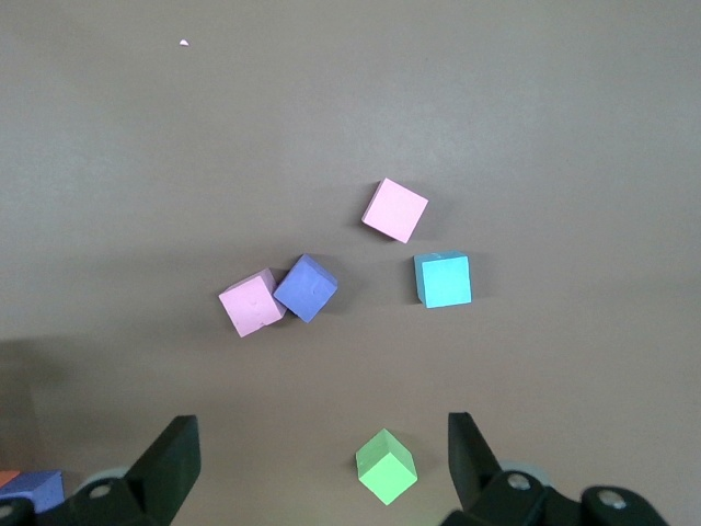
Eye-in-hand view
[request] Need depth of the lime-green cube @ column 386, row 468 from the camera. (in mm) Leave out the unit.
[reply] 582
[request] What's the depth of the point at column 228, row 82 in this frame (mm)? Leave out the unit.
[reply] 543
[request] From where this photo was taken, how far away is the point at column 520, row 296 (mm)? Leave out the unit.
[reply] 603
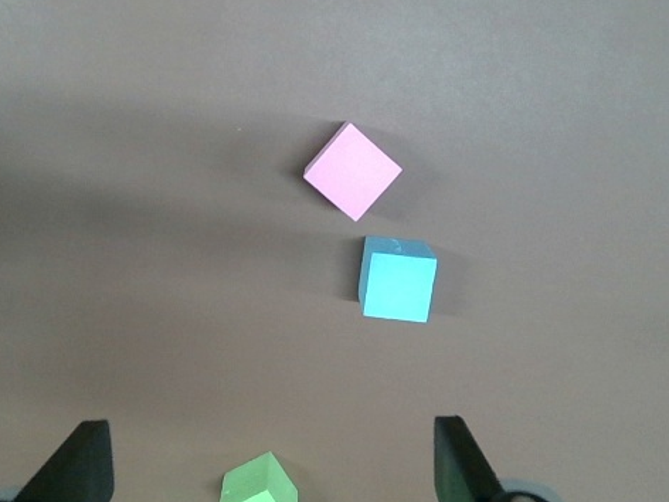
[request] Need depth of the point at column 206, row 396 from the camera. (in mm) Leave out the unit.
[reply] 585
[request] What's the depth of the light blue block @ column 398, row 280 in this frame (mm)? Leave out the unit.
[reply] 490
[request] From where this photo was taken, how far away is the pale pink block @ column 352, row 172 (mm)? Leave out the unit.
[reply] 458
